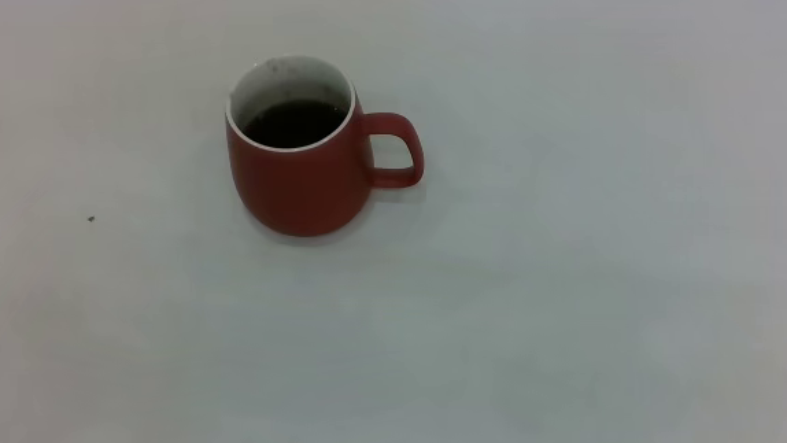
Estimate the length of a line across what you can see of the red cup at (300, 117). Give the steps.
Real span ≈ 11.3 cm
Edge pixels: (267, 60), (356, 213)
Apparent span = √((356 - 267)² + (213 - 60)²) = 177 px
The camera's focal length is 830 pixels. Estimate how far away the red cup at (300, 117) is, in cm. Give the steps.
Depth = focal length · real span / apparent span = 830 · 11.3 / 177 = 53.0 cm
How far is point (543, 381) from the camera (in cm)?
52.3
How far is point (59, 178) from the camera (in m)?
0.596
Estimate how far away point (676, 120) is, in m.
0.622
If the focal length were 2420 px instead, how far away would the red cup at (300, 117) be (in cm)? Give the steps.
Depth = focal length · real span / apparent span = 2420 · 11.3 / 177 = 154.5 cm
